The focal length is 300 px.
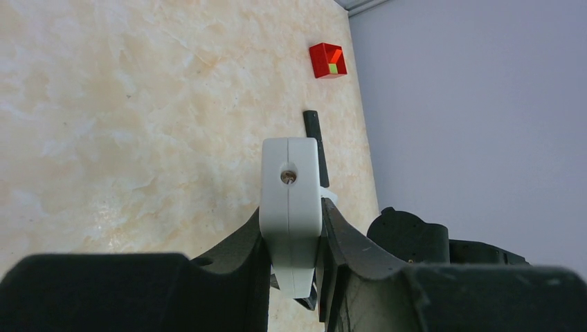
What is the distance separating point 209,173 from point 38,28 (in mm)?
202

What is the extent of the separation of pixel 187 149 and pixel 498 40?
74.6cm

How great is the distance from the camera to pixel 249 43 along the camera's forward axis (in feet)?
1.509

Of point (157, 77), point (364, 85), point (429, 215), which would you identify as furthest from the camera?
point (364, 85)

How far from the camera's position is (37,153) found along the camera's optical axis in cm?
23.0

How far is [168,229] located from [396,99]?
2.334 feet

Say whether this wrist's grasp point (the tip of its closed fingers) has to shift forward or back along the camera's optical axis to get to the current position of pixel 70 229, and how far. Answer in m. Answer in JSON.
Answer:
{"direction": "forward", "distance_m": 0.092}

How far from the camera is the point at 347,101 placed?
0.748 meters

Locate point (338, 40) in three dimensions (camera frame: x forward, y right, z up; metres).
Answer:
(0.747, 0.099, 0.315)

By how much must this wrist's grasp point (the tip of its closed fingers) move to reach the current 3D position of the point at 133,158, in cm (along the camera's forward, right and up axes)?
(14.1, -16.2, 2.7)

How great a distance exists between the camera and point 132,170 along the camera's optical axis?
0.946 ft

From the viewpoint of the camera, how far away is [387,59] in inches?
33.03

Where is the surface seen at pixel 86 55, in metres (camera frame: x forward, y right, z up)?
(0.267, -0.192, 0.100)

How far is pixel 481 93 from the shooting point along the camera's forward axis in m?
0.723

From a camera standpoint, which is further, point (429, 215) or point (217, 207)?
point (429, 215)

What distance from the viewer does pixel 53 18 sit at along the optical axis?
24.9 centimetres

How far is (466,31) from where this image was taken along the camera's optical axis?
72.9cm

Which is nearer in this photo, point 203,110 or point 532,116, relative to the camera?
point 203,110

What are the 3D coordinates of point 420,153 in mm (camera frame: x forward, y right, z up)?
(814, 333, 33)

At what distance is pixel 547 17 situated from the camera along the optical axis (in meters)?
0.645

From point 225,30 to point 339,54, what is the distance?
31.6 cm

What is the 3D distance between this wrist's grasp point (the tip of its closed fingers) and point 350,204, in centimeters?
55.6

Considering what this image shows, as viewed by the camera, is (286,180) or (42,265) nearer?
(42,265)

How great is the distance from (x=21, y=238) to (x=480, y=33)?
89.3 centimetres

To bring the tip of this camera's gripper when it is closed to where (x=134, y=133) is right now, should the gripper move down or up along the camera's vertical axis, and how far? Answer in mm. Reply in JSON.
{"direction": "up", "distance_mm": 52}

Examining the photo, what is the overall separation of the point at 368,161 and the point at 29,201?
0.716 metres

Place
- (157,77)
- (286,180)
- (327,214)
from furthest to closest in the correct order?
1. (157,77)
2. (327,214)
3. (286,180)
